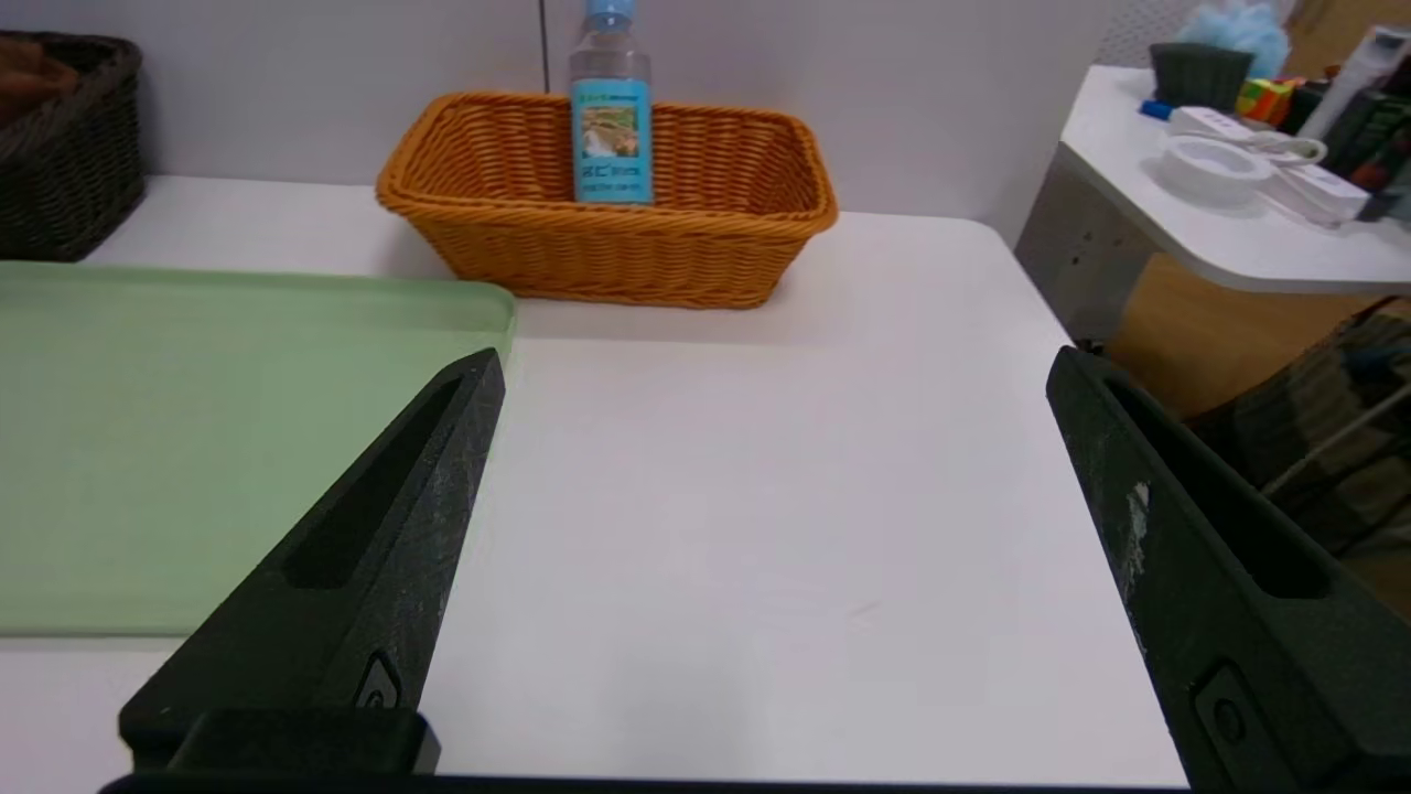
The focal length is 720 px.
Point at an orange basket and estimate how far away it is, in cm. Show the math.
Location: (698, 251)
Opposite edges: (377, 185), (836, 216)
Size in the image = √((836 − 377)² + (216 − 185)²) = 460 px
Actual size ≈ 28.7 cm
Depth = focal length × actual size ÷ size in the image = 720 × 28.7 ÷ 460 = 44.9 cm
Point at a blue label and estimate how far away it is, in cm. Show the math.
Location: (610, 100)
Opposite edges: (574, 142), (651, 140)
Size in the image = √((651 − 574)² + (142 − 140)²) = 77 px
Actual size ≈ 5.4 cm
Depth = focal length × actual size ÷ size in the image = 720 × 5.4 ÷ 77 = 50.5 cm
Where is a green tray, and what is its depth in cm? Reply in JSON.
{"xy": [203, 387], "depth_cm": 41.5}
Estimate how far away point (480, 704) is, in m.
0.297
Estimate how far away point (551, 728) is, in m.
0.292
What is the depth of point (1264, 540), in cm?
7.9
